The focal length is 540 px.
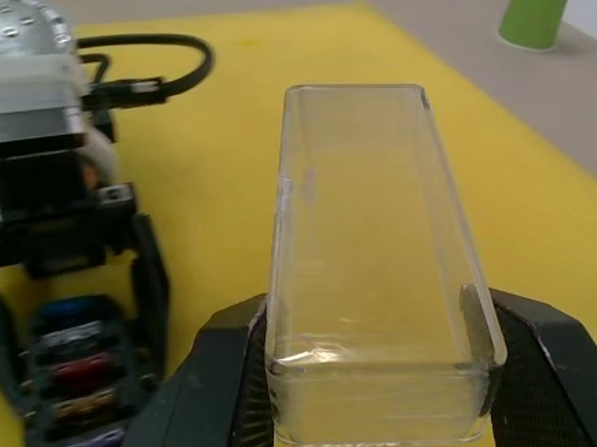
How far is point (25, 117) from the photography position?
20.9 centimetres

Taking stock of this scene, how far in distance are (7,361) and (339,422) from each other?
0.177 meters

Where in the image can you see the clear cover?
(370, 257)

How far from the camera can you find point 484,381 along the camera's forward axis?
7.6cm

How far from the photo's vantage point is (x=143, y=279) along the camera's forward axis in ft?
0.794

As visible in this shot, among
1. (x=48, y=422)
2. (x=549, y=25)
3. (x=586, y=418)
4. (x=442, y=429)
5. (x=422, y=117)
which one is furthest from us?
(x=549, y=25)

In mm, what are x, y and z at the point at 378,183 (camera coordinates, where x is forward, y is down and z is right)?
(118, -8, 18)

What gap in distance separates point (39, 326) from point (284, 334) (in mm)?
180

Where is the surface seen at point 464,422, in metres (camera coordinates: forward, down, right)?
(0.081, 0.031, 0.026)

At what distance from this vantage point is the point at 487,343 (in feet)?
0.259

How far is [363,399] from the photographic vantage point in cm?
7.8

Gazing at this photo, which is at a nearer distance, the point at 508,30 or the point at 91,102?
the point at 91,102

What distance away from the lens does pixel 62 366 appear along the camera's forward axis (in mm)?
208

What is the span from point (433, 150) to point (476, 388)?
6.6 cm

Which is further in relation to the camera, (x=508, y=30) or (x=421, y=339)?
(x=508, y=30)

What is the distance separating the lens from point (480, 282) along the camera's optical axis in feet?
0.302

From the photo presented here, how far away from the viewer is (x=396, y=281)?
3.71 inches
